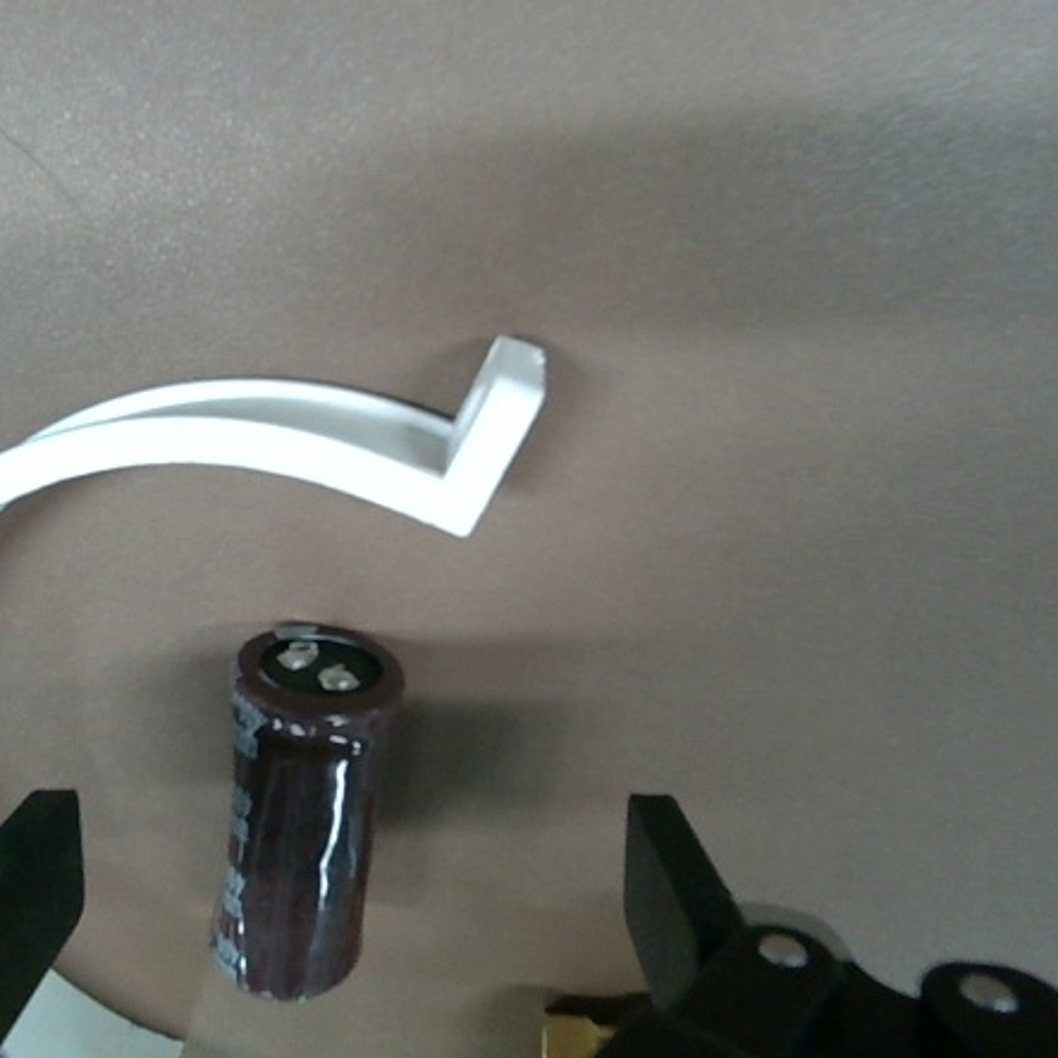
Measured point to point, the dark brown capacitor at x=309, y=813 and the white curved strip at x=120, y=443 are 6.8 centimetres apart.
The physical length of the dark brown capacitor comes to roughly 6.8 centimetres.
To grasp the dark brown capacitor, the gripper must open about 2.4 centimetres.
From the lens, the dark brown capacitor is about 15.3 centimetres away.
